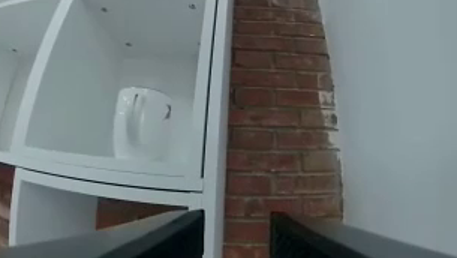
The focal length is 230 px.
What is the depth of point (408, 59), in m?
0.34
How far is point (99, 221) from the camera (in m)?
0.51
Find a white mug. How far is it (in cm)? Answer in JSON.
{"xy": [141, 122], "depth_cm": 27.3}
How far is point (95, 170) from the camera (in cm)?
24.9
